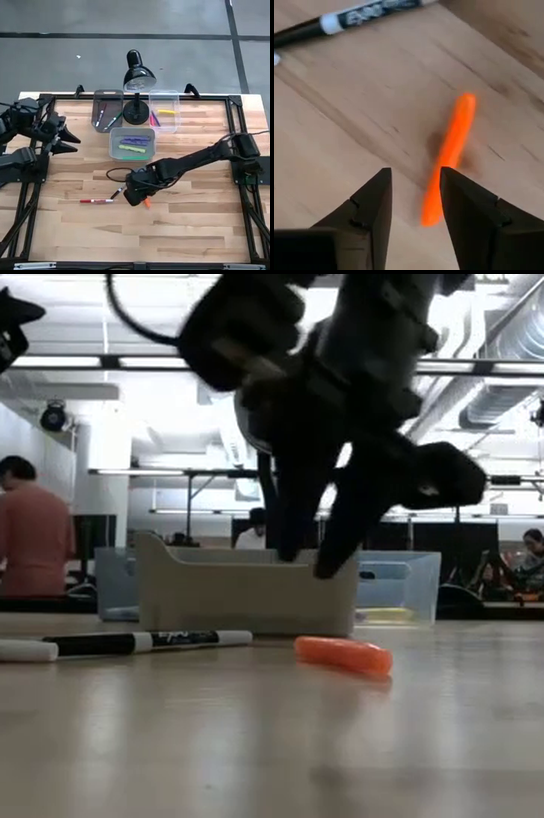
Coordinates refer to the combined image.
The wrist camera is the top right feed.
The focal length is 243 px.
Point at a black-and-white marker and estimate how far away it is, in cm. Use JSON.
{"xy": [345, 18], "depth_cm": 13.8}
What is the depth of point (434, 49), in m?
0.138
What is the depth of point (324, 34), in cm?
14.9
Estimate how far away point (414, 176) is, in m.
0.162
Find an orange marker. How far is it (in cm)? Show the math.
Pixel: (451, 150)
Edges: (438, 156), (458, 163)
Size in the image = √((458 - 438)² + (163 - 156)²) = 21 px
Actual size ≈ 1.3 cm
Distance = focal length × actual size / size in the image = 243 × 1.3 / 21 = 15.0 cm
